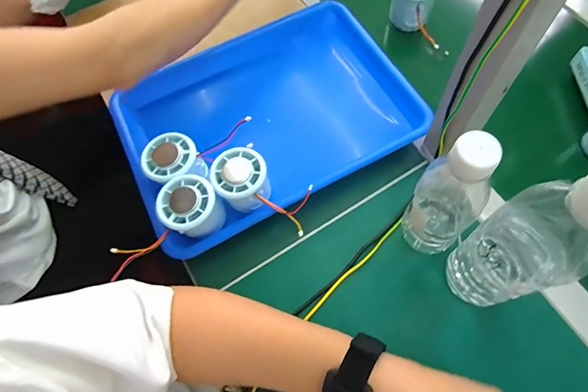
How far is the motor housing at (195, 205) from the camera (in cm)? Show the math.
Opposite edges: (155, 208), (225, 208)
True size: about 7.2 cm
Apparent size = 225 - 155 = 70 px
Focal length: about 370 px
Depth = focal length * true size / apparent size = 370 * 7.2 / 70 = 38.1 cm
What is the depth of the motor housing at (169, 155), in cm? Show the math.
Opposite edges: (140, 163), (205, 163)
True size: about 7.0 cm
Apparent size = 205 - 140 = 65 px
Depth = focal length * true size / apparent size = 370 * 7.0 / 65 = 39.8 cm
